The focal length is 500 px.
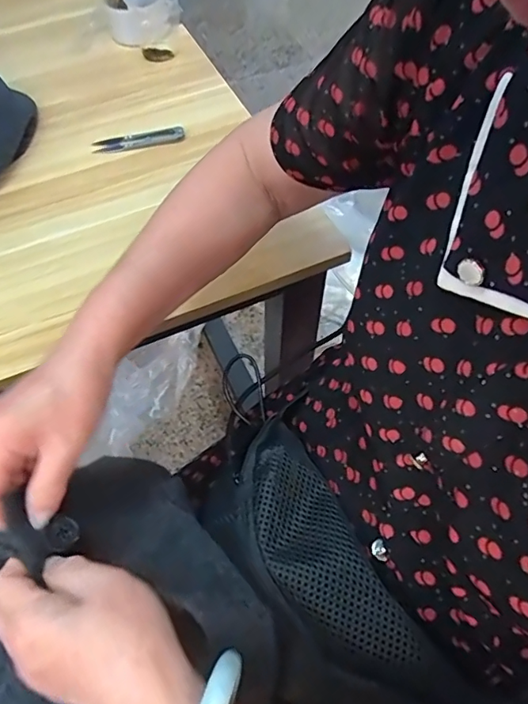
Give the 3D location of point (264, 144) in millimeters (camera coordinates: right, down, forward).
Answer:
(0, -148, 351)

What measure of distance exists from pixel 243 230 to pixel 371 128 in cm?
12.4

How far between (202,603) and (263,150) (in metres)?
0.289

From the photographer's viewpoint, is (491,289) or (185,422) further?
(185,422)

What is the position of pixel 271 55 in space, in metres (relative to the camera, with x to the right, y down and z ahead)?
(0.026, -1.152, 1.899)

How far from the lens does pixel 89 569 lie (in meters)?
0.258

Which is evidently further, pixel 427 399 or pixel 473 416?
pixel 427 399

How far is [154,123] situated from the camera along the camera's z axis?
56.3 cm

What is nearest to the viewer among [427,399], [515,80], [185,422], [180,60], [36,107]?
[515,80]

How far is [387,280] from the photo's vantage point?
26.8cm

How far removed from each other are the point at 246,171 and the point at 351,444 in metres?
0.209

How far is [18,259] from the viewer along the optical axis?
0.463m

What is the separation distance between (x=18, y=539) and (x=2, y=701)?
0.430 ft

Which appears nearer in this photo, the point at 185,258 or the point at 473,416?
the point at 473,416

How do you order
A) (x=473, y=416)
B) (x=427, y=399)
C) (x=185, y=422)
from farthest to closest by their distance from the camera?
(x=185, y=422)
(x=427, y=399)
(x=473, y=416)

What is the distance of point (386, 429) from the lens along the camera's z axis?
0.287m

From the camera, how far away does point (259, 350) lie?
1244mm

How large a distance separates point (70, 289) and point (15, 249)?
83 mm

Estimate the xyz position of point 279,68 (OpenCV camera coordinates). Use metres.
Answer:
(0.056, -1.091, 1.884)

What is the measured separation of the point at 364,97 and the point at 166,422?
3.173 ft

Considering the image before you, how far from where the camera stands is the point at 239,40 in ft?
6.458

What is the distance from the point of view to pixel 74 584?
251mm

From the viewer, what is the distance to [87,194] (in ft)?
1.672
